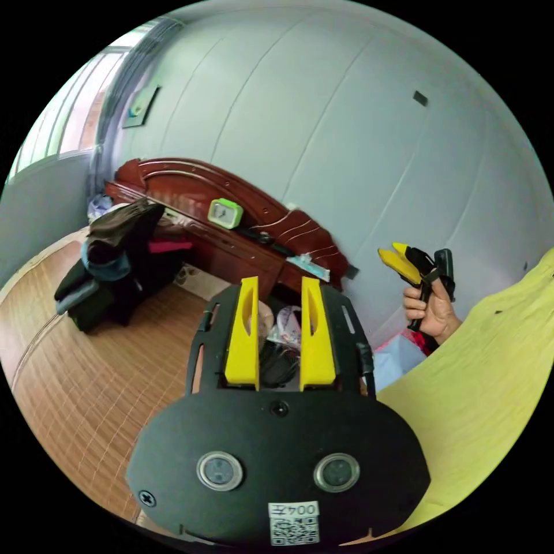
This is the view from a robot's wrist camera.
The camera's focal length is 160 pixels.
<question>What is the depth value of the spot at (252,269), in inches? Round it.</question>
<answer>35 in</answer>
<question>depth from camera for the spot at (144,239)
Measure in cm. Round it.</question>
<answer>56 cm</answer>
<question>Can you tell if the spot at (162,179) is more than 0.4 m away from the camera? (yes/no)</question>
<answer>yes</answer>
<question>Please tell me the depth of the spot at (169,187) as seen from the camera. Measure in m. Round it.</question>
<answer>0.80 m</answer>
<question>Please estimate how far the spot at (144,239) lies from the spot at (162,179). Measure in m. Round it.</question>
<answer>0.57 m</answer>
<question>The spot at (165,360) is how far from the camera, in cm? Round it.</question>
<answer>54 cm</answer>
